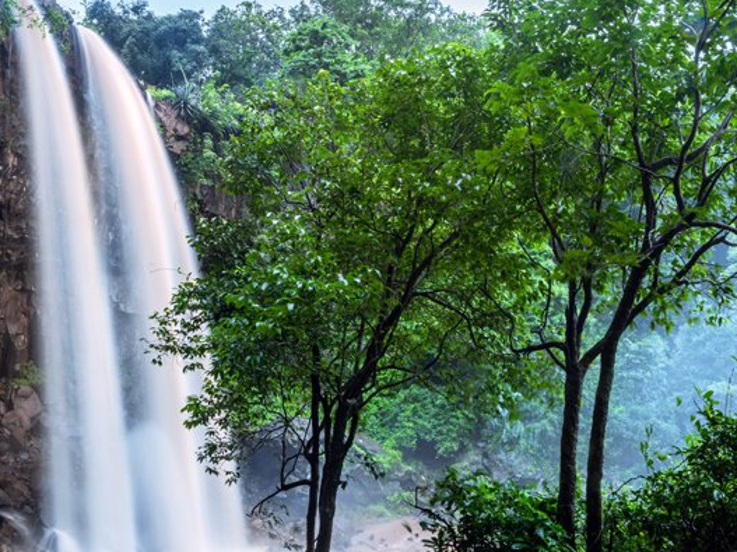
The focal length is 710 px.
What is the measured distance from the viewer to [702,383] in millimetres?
42483

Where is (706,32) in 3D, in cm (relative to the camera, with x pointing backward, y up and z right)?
(-580, 185, 255)

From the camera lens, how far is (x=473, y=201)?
6.26m

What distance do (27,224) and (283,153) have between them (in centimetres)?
815

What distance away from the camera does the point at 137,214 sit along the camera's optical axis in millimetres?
15400

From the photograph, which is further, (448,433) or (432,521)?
(448,433)

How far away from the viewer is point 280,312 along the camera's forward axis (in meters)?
5.29

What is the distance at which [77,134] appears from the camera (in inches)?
568

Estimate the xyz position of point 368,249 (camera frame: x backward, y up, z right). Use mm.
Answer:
(-6951, 256, -19)

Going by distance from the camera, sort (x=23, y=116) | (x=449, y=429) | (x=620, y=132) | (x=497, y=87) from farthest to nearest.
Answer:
1. (x=449, y=429)
2. (x=23, y=116)
3. (x=620, y=132)
4. (x=497, y=87)

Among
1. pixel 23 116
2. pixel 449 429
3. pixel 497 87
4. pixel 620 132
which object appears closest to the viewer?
pixel 497 87

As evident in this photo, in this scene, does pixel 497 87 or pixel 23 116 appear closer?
pixel 497 87

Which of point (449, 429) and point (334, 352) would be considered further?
point (449, 429)

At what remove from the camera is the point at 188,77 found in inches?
802

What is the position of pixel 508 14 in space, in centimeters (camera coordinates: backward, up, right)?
(-708, 251, 131)

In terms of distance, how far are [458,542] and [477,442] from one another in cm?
1840

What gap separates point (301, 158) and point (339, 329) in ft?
7.55

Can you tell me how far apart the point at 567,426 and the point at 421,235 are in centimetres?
209

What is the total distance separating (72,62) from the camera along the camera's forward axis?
1464cm

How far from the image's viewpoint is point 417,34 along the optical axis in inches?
846

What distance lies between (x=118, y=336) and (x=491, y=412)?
11.3 meters

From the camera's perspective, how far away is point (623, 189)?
6.69 meters

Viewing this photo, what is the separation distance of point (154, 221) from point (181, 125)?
272cm
